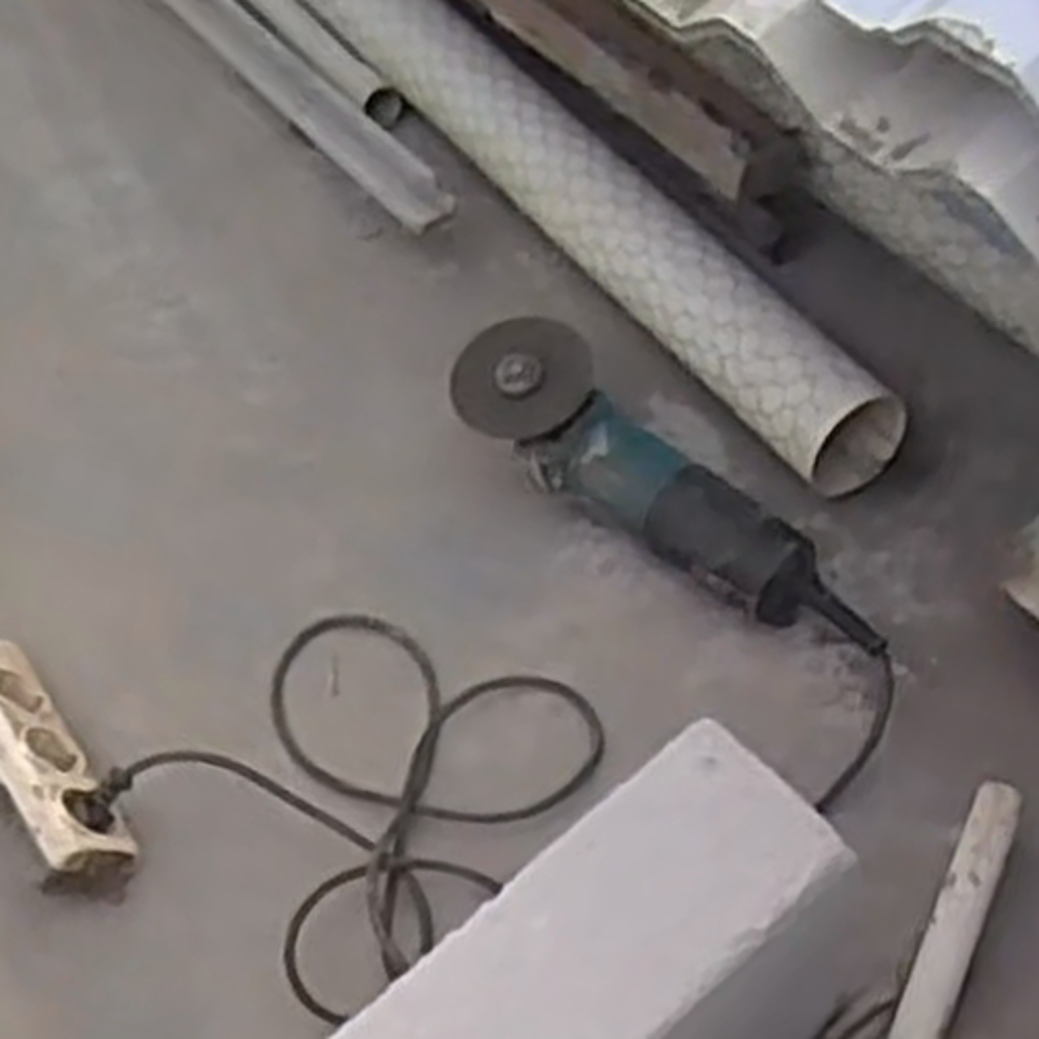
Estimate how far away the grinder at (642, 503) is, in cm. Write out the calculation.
Endpoints: (477, 334), (883, 662)
Physical size ~ 33.0 cm
Size in the image = sqrt((883 - 477)**2 + (662 - 334)**2) = 522 px
Focal length ~ 1600 px
Distance = focal length * physical size / size in the image = 1600 * 33.0 / 522 = 101.1 cm
